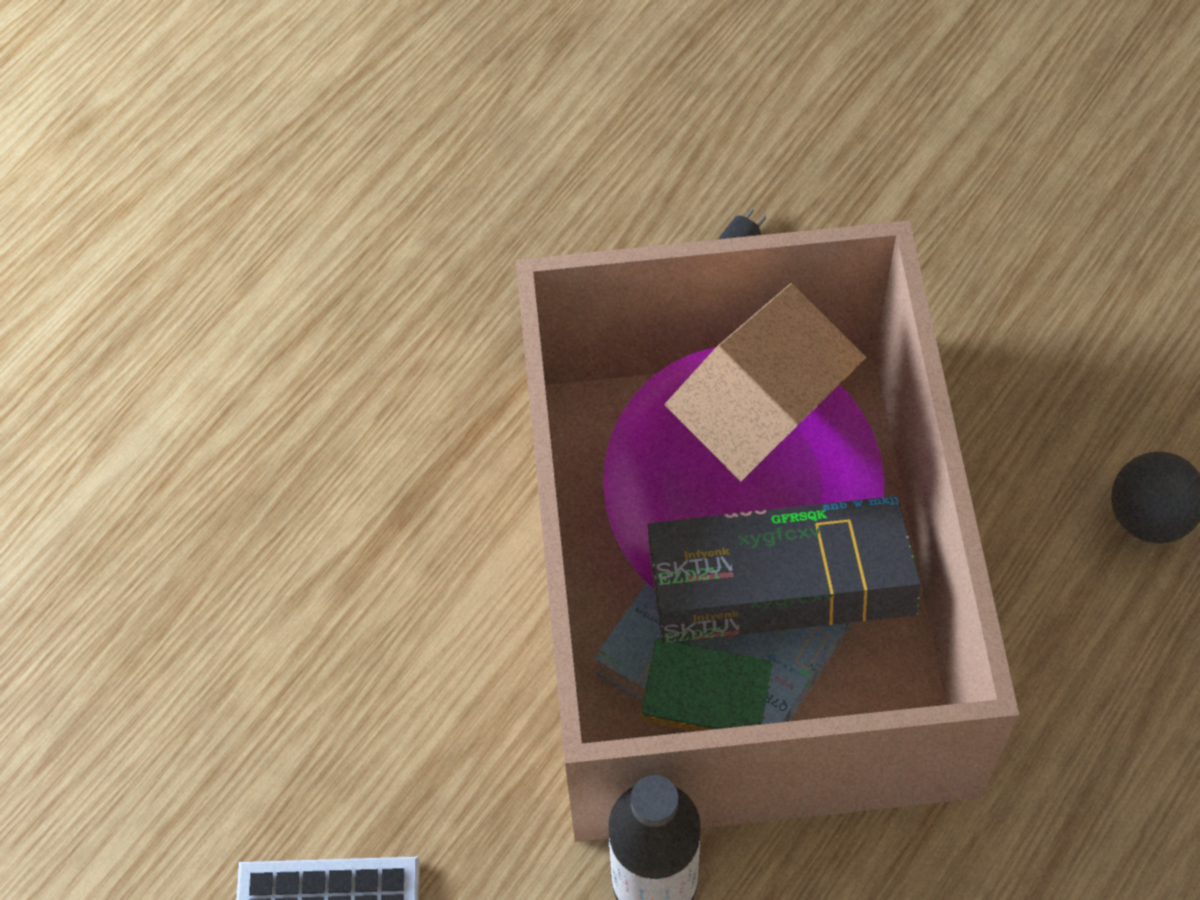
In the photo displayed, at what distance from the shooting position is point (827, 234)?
1441 millimetres

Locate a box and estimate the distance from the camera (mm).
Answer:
(764, 380), 1344 mm

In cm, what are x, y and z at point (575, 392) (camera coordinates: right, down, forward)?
(-2.0, -4.7, 157.4)

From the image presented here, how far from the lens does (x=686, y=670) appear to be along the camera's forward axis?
4.493 feet

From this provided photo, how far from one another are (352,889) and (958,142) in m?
0.835

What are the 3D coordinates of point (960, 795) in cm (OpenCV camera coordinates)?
(26.3, 25.2, 139.1)

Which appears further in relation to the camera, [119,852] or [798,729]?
[119,852]

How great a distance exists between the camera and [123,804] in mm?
1417

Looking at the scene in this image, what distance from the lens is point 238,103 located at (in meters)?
1.734

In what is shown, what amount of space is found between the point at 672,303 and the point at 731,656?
291 mm

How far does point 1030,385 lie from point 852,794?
403 millimetres

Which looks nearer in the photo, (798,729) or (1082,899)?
(798,729)

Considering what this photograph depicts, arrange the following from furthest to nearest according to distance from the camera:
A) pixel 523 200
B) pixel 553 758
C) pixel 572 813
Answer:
pixel 523 200, pixel 553 758, pixel 572 813

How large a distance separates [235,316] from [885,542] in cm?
59.9

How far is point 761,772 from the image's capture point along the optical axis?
1.301 metres

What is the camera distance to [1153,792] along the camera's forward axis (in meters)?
1.400

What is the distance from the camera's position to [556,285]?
1.452m

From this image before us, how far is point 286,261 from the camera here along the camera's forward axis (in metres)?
1.649

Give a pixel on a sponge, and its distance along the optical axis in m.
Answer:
(704,688), 1.366 m
